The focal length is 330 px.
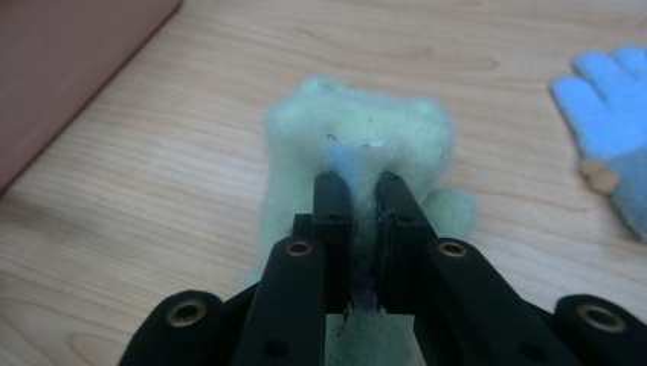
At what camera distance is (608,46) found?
0.212m

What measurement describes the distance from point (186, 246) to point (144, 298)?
0.029 meters

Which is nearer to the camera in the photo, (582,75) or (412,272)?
(412,272)

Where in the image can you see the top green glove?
[359, 122]

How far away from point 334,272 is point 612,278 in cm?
14.1

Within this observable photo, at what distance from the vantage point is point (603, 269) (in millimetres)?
143

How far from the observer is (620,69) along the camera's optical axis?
0.191m

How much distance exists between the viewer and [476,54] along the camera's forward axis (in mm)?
217

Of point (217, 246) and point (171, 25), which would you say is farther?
point (171, 25)

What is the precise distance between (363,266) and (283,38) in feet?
0.665

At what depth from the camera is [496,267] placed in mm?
147

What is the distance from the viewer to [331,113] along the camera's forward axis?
0.098m

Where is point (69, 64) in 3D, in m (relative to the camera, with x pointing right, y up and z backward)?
(-0.151, 0.070, -0.197)

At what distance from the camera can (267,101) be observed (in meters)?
0.208

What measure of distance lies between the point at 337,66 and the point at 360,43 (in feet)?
0.091

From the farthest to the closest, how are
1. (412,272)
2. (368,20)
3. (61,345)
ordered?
(368,20), (61,345), (412,272)

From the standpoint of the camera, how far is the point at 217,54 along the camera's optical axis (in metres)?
0.236

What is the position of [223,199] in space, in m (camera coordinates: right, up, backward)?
(-0.052, -0.009, -0.175)
